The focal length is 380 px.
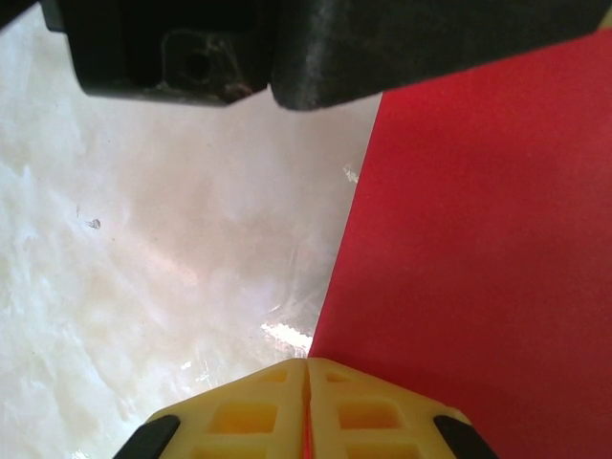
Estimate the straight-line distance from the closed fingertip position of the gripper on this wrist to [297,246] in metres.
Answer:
0.032

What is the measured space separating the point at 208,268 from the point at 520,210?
0.259 feet

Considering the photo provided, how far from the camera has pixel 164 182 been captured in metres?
0.113

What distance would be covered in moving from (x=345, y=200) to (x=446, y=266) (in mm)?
27

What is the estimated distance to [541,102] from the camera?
69 millimetres

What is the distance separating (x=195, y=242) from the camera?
10.9 centimetres

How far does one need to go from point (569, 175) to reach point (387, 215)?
34mm

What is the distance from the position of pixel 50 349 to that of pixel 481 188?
0.160m

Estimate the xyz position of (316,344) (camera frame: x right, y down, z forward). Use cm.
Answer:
(0.3, 2.6, 9.0)

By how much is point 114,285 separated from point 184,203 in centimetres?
4.2

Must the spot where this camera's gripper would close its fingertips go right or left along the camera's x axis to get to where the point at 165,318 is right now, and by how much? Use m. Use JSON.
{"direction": "left", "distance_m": 0.044}

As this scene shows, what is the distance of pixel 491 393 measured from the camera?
0.073 m

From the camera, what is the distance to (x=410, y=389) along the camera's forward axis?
0.078 meters

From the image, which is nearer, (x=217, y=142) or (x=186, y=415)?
(x=186, y=415)

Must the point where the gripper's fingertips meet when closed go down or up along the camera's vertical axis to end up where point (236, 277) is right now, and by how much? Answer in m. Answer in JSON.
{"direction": "up", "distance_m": 0.023}

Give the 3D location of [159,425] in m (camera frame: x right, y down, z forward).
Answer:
(-0.024, 0.031, 0.061)

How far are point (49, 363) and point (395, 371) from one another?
0.137m

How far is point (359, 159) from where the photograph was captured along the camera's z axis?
86 mm

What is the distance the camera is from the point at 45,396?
147 millimetres

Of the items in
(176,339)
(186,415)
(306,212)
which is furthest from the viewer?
(176,339)

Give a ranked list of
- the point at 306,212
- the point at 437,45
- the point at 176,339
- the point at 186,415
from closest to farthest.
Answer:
the point at 437,45 < the point at 186,415 < the point at 306,212 < the point at 176,339

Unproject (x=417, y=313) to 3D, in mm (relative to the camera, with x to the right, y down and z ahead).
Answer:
(23, 16, 77)

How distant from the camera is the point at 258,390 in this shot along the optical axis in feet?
0.238

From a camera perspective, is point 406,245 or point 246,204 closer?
point 406,245

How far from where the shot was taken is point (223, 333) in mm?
106

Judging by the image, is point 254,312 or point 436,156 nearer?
point 436,156

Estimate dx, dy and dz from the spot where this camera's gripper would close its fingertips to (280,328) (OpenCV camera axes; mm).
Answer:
(-7, -11, 5)
